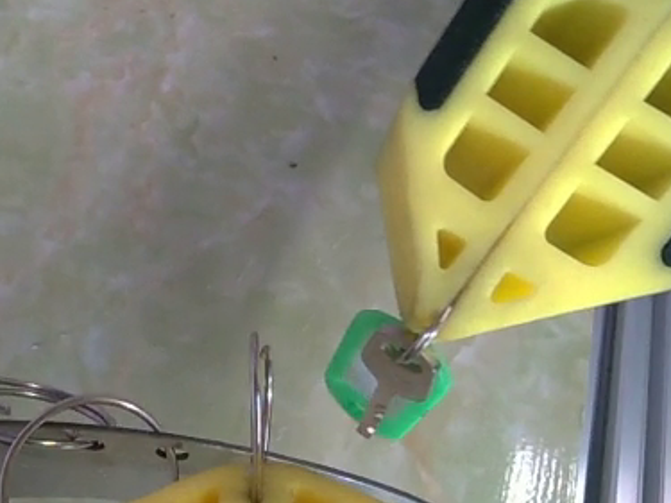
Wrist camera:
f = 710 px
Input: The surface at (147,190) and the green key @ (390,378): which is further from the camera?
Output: Looks like the surface at (147,190).
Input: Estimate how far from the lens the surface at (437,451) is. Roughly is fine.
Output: About 29 cm.
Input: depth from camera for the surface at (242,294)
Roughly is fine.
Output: Maybe 32 cm.
